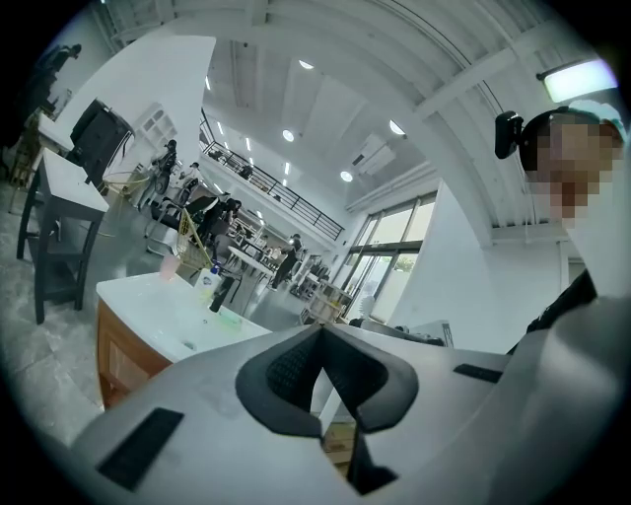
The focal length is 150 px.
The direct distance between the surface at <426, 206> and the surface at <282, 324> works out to 4.31 m.
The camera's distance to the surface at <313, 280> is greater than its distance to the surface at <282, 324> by 2.77 m.
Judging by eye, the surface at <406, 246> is 3.24 m from the camera.
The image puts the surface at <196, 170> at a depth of 2.91 m.
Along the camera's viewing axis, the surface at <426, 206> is 3.35 m out.
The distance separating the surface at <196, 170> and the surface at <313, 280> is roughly 4.70 m.
